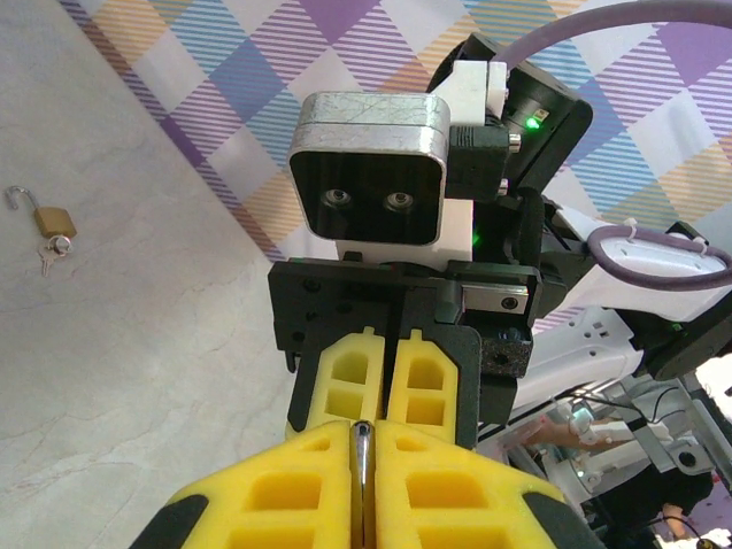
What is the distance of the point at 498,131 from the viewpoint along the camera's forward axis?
0.404 feet

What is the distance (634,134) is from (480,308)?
0.62 meters

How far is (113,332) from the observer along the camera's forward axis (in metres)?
0.36

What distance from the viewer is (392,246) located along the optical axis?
17.0 cm

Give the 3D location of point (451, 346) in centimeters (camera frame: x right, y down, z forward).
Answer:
(2.6, 2.2, 14.0)

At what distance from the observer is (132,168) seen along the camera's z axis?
514mm

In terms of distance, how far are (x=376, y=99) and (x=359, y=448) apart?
87 millimetres

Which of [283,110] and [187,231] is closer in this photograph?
[187,231]

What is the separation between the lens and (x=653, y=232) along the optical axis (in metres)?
0.35

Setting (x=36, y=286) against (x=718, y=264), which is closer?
(x=36, y=286)

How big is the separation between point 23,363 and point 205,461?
151 mm

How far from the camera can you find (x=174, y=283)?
457 millimetres

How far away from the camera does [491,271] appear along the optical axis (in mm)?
166

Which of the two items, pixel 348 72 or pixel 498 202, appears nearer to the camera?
pixel 498 202

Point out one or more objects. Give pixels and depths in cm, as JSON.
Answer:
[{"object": "small gold padlock", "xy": [54, 221], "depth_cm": 36.2}]

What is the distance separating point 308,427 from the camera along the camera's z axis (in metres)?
0.13

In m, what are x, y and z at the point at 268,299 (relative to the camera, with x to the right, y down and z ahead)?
(-0.130, 0.033, 0.601)

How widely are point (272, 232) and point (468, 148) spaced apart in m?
0.65
